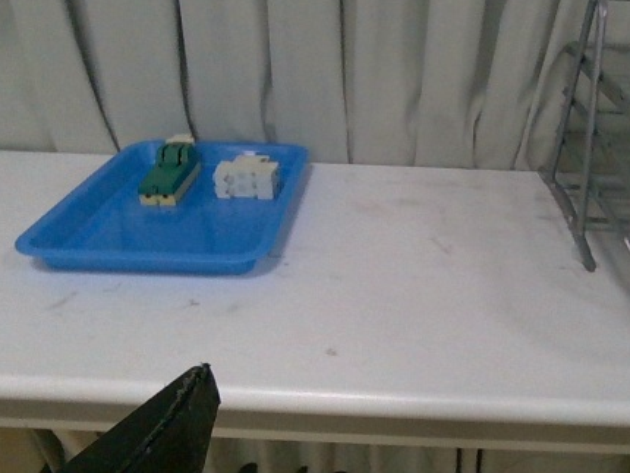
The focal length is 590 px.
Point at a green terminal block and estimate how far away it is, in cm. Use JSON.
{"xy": [176, 170], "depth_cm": 74.6}
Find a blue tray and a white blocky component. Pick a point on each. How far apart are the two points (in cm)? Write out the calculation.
Blue tray: pixel (97, 229), depth ≈ 67.0 cm
White blocky component: pixel (248, 174), depth ≈ 73.3 cm
Offset across the image ≈ 17.4 cm
Depth offset = 73.3 − 67.0 = 6.3 cm
Distance = √(offset across the image² + depth offset²) = √(17.4² + 6.3²) = 18.5 cm
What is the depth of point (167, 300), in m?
0.555
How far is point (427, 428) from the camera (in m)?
0.463
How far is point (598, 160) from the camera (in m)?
0.726
